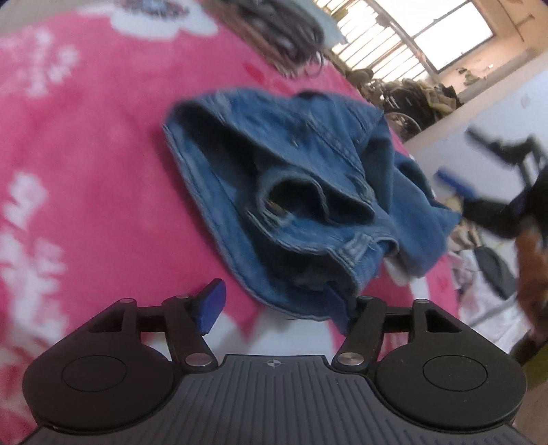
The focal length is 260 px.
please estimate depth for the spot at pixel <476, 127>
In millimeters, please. 1312mm
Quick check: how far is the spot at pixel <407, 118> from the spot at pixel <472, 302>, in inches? 72in
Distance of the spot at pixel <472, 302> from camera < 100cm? yes
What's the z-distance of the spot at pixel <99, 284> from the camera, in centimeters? 11cm
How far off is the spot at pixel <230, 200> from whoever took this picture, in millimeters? 169mm
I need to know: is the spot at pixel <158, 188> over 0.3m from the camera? no
